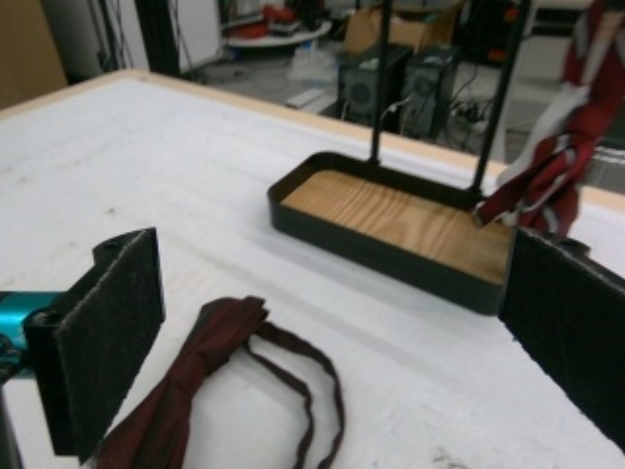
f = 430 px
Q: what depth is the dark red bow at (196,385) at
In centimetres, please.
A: 22.8 centimetres
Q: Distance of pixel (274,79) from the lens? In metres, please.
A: 2.417 metres
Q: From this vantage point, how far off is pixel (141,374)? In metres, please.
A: 0.247 metres
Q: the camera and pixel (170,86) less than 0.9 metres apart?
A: Yes
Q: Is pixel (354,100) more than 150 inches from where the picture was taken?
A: No
